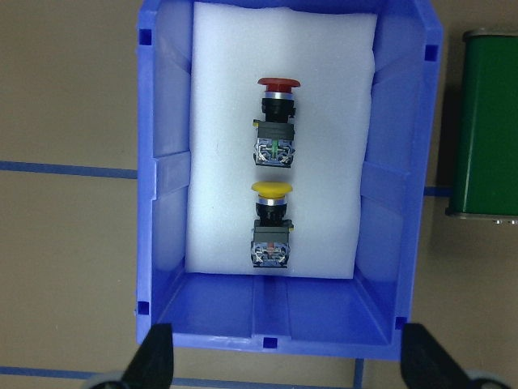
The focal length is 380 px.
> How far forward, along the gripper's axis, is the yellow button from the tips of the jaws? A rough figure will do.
19 centimetres.
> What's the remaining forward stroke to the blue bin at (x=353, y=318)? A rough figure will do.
16 centimetres.
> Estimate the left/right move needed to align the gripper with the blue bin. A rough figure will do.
Right 7 centimetres.
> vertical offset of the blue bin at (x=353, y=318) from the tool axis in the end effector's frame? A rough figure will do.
Shift 7 centimetres down.
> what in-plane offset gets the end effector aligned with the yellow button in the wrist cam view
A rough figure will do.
Left 1 centimetre, then up 4 centimetres.
